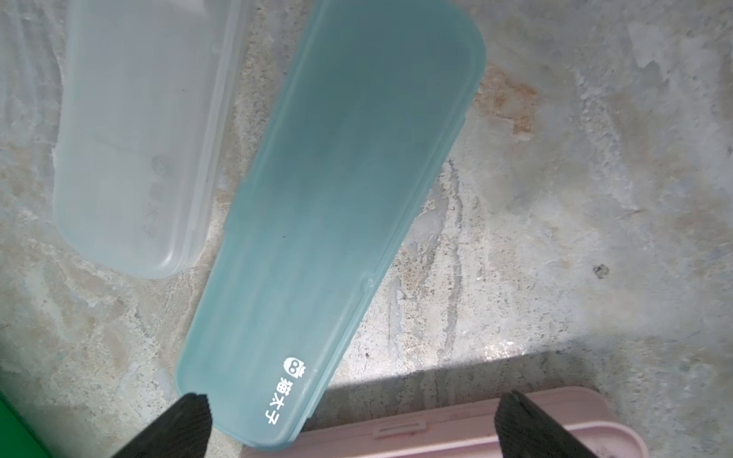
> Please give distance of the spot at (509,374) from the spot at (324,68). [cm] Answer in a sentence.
In the real scene, the spot at (509,374) and the spot at (324,68) are separated by 16.7 centimeters, point to point.
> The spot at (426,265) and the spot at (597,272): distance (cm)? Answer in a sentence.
The distance of the spot at (426,265) from the spot at (597,272) is about 7.7 centimeters.
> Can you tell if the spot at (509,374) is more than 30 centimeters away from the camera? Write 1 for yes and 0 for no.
0
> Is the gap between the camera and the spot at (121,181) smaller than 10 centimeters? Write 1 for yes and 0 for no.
0
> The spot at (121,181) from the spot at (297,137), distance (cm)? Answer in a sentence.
The distance of the spot at (121,181) from the spot at (297,137) is about 9.8 centimeters.
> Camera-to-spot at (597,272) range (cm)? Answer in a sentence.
By my estimate, the spot at (597,272) is 15.0 centimeters from the camera.
